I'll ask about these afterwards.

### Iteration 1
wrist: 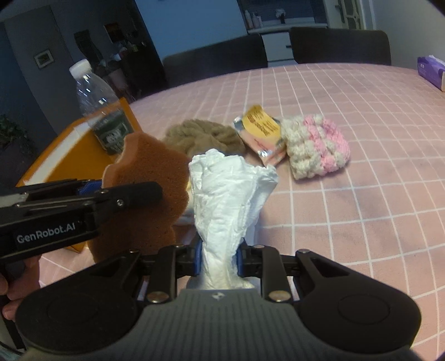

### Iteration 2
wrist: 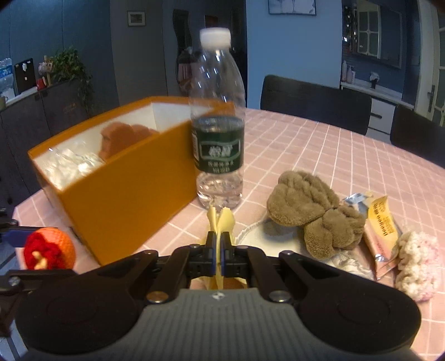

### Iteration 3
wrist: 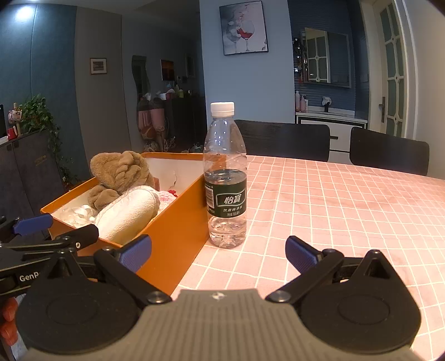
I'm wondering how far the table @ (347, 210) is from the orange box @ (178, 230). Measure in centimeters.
37.6 cm.
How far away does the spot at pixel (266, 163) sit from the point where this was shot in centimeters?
69.8 cm.
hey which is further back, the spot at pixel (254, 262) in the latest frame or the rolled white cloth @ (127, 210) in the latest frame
The spot at pixel (254, 262) in the latest frame.
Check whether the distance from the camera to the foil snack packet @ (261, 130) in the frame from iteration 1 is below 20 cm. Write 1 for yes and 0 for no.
0
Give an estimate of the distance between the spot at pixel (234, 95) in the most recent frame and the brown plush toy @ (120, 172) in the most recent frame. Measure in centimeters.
187.1 cm.
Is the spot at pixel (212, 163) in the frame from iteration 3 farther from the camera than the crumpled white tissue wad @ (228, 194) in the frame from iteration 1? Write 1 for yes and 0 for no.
1
